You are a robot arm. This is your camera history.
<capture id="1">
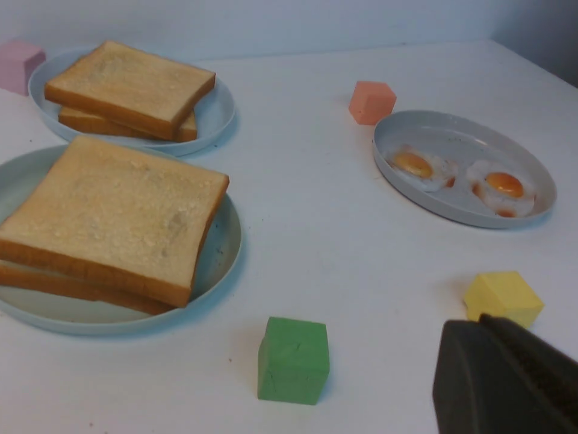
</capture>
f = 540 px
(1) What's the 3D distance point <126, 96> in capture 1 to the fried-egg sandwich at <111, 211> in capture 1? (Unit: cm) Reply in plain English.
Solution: A string stretched from point <126, 96> in capture 1 to the fried-egg sandwich at <111, 211> in capture 1 would measure 16.2 centimeters.
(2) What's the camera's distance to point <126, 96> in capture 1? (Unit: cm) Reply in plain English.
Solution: As far as I can tell, point <126, 96> in capture 1 is 45.9 centimeters from the camera.
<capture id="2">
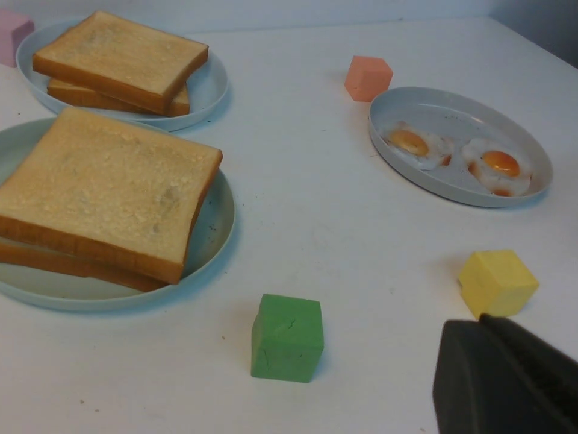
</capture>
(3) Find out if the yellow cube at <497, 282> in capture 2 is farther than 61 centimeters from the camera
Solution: No
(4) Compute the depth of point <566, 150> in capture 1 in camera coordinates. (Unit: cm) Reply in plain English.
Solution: Point <566, 150> in capture 1 has a depth from the camera of 67.3 centimeters.
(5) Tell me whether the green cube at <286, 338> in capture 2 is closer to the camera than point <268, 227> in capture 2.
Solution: Yes
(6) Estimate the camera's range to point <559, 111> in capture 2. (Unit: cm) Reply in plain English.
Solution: As far as I can tell, point <559, 111> in capture 2 is 70.8 centimeters from the camera.
